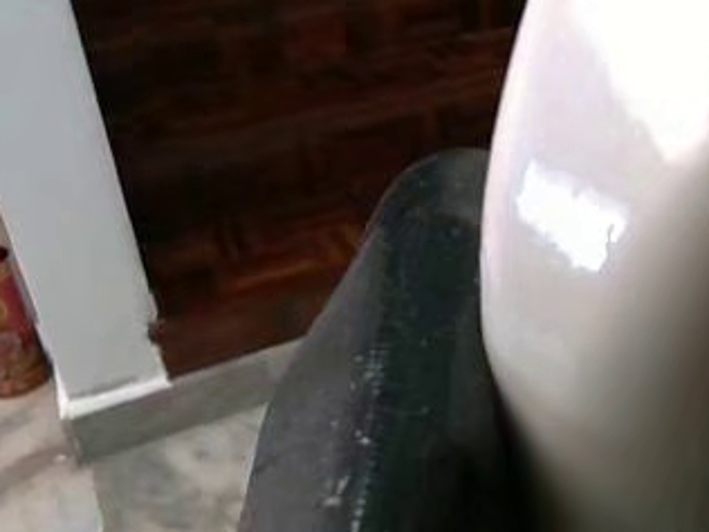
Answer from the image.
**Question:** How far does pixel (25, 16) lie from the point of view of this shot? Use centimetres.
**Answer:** 105.0 cm

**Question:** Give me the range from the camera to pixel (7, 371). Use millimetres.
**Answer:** 1500 mm

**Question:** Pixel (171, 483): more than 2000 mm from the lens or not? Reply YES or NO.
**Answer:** NO

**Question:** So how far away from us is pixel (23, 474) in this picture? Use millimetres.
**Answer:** 1355 mm

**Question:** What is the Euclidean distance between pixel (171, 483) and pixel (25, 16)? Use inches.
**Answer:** 24.5 in

